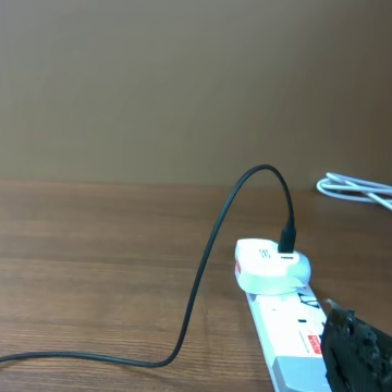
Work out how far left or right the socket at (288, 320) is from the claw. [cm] right by 12.0
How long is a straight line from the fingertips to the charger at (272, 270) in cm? 27.2
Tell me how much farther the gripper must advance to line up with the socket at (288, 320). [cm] 17.1
